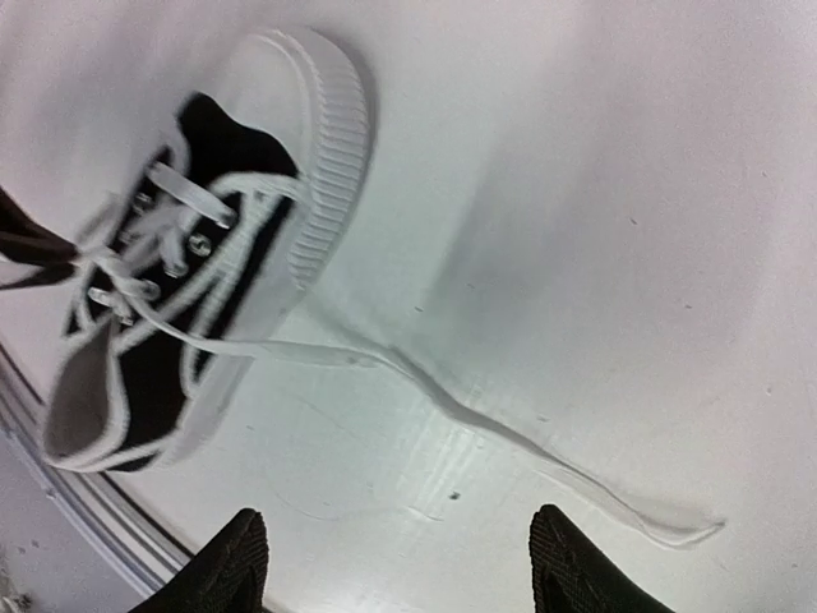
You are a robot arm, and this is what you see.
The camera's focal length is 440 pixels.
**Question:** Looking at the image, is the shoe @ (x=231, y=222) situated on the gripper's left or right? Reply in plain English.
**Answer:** To reach the shoe @ (x=231, y=222), the hand has to go left.

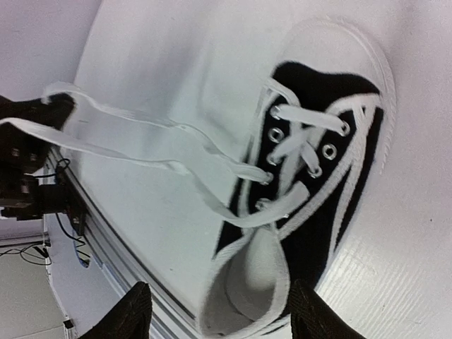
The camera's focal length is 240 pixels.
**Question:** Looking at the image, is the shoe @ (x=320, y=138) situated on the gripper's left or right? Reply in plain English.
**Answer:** To reach the shoe @ (x=320, y=138), the hand has to go right.

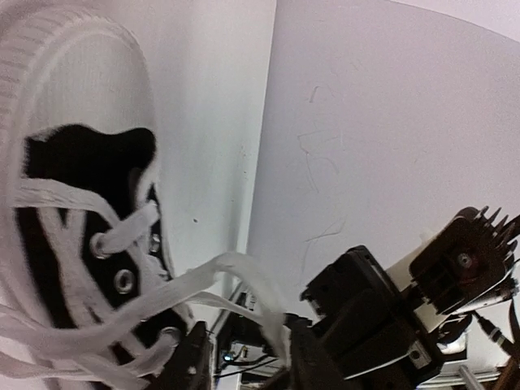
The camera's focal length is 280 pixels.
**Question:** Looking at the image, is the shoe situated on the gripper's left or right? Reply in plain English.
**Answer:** To reach the shoe, the hand has to go left.

